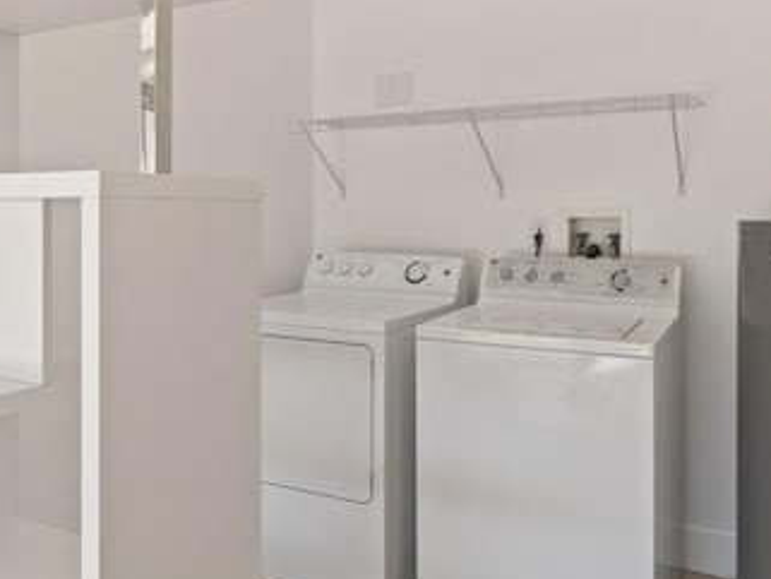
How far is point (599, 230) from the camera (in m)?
2.490
